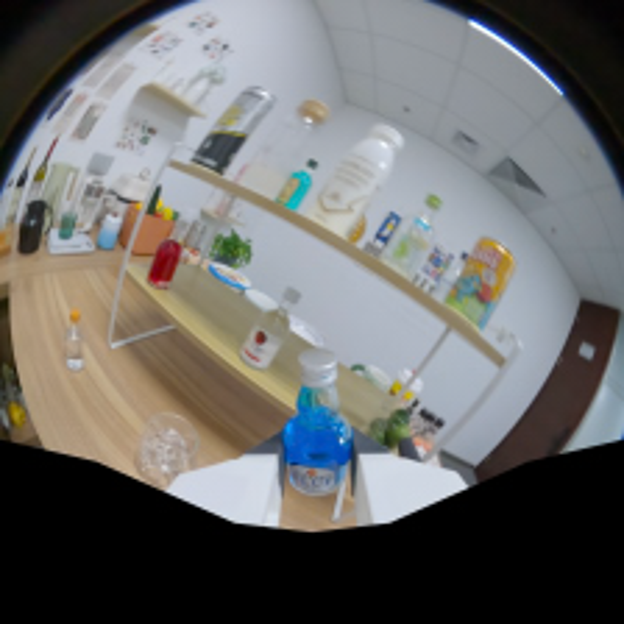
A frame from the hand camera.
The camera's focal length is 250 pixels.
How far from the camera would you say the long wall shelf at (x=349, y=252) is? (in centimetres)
20.7
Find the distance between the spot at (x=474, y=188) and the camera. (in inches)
64.9
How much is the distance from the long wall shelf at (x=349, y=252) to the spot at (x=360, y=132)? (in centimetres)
233.5
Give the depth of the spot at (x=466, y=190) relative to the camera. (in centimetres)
167.6
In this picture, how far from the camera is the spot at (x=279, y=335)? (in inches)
10.1
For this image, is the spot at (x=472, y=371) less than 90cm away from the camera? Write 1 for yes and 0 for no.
0
